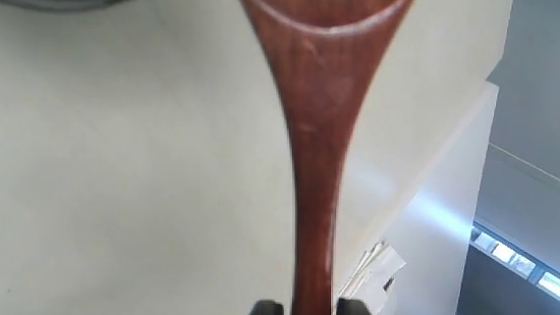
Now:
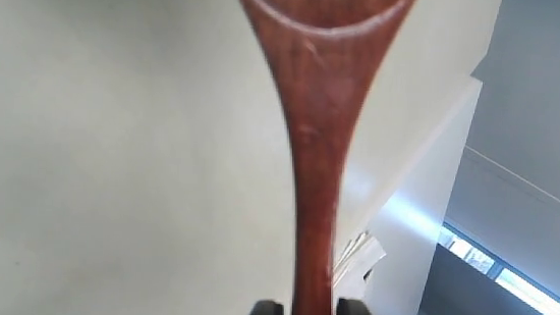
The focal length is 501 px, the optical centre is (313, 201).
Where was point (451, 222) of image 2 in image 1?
[487, 225]
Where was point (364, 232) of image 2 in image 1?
[379, 243]
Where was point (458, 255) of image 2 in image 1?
[498, 260]
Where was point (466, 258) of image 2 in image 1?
[508, 264]
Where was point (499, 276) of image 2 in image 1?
[541, 281]
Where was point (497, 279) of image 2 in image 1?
[539, 284]
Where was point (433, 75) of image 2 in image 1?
[442, 82]
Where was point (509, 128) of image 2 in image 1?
[542, 129]
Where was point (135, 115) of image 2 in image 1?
[113, 143]
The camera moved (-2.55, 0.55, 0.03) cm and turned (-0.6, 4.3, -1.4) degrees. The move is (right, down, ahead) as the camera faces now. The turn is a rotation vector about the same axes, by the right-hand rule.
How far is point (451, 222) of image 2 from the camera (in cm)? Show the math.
In image 1: (487, 225)
Lens distortion: small
With the camera's turn undone = (487, 225) rotated by (0.6, -4.3, 1.4) degrees = (445, 223)
Disparity in x = 445 - 451 = -6 px, too small to triangulate
Depth ≈ 211.6 cm
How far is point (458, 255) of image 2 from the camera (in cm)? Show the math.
In image 1: (498, 260)
Lens distortion: small
With the camera's turn undone = (498, 260) rotated by (0.6, -4.3, 1.4) degrees = (455, 257)
Disparity in x = 455 - 458 = -3 px, too small to triangulate
Depth ≈ 287.3 cm
